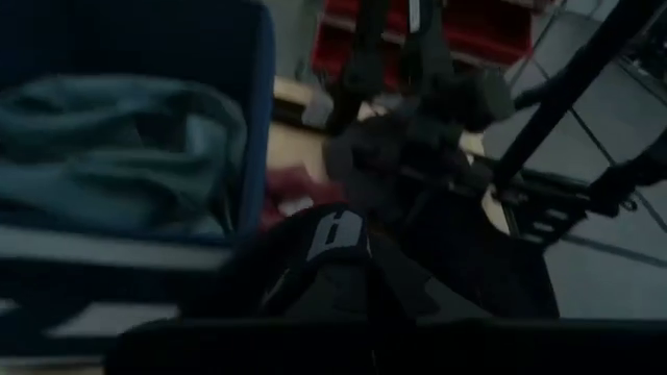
what is distance of the spot at (499,102) to the camera
a: 135.0 cm b: 22.1 cm c: 40.3 cm d: 73.8 cm
Answer: c
nearer the camera? the spot at (310,171) or the spot at (484,290)
a: the spot at (484,290) b: the spot at (310,171)
Answer: a
How far is it from the spot at (290,69) over to the spot at (499,102)?
a: 228.1 cm b: 386.9 cm c: 656.2 cm d: 1112.9 cm
Answer: a
How far off is the spot at (562,80) from the spot at (471,29)?
a: 139.5 cm b: 82.6 cm c: 48.9 cm
Answer: a
How far into the scene is the spot at (562,80), counting from the camera?
a: 57.9 cm b: 27.6 cm
Answer: a
